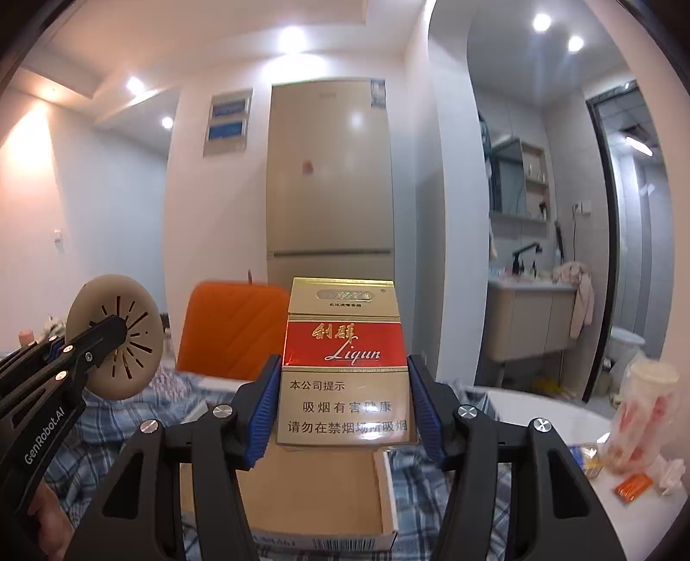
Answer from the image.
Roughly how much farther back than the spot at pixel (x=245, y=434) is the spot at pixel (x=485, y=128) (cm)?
102.8 centimetres
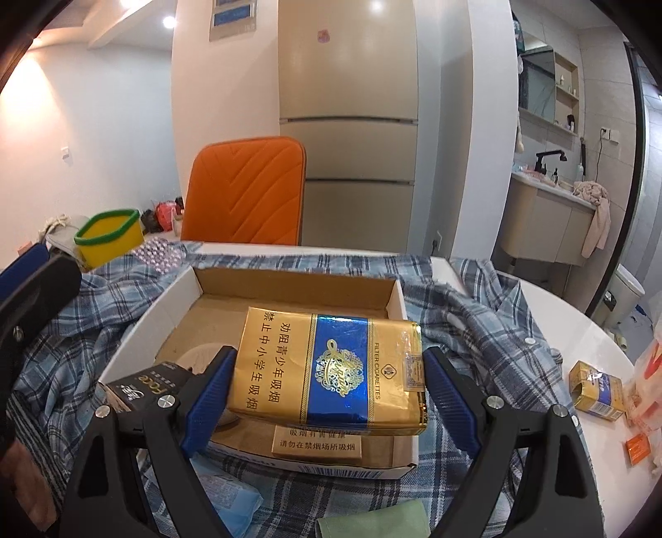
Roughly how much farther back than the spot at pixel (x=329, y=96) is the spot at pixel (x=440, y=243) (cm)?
53.0 centimetres
